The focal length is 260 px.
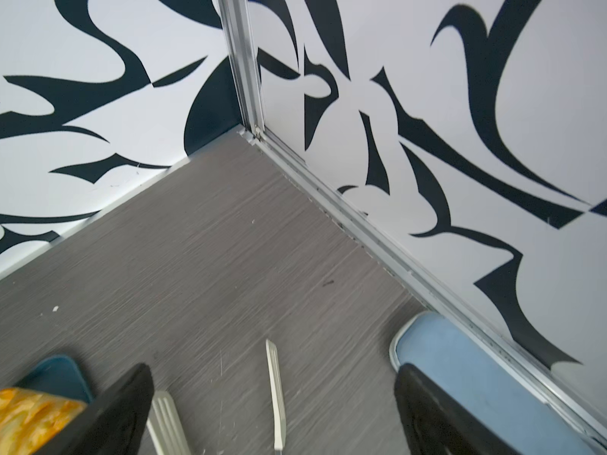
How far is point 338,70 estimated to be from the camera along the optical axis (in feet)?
1.066

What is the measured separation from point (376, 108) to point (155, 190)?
379 mm

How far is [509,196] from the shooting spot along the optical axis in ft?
0.865

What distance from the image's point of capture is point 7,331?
0.312 meters

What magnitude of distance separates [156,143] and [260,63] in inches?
8.94

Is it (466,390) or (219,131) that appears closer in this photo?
(466,390)

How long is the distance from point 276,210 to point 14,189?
0.384 m

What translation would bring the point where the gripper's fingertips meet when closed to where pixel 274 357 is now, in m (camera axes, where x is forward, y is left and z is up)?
(0.206, 0.024, -0.094)

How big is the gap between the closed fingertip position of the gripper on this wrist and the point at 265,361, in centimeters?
23.5

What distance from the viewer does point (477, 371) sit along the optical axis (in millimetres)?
269

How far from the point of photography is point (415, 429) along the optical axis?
0.084 m

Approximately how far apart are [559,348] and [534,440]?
11.2cm

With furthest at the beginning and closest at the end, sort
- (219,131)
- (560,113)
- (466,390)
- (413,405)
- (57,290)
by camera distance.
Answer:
(219,131) → (57,290) → (466,390) → (560,113) → (413,405)

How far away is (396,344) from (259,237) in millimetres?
223

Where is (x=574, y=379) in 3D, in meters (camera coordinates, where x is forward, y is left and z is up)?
(0.315, -0.294, -0.156)

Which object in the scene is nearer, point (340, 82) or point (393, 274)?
point (340, 82)

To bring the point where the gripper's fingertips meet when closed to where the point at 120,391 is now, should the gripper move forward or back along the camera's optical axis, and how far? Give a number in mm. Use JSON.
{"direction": "back", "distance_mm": 28}

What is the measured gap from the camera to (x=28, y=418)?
8.90 inches

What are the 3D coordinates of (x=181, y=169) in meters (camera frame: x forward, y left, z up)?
(0.460, 0.233, 0.102)

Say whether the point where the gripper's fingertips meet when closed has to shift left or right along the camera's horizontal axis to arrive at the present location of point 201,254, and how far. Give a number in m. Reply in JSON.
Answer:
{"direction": "left", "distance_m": 0.145}

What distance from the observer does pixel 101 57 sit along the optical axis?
316 millimetres

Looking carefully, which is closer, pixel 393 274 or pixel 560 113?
pixel 560 113

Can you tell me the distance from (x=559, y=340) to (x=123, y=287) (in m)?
0.537

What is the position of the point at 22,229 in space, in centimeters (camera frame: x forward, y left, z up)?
(36.0, 44.9, -0.2)

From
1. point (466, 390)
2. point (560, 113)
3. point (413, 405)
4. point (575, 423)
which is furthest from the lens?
point (575, 423)

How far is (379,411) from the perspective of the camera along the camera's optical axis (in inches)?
11.11

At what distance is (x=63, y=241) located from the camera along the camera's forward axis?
15.09 inches
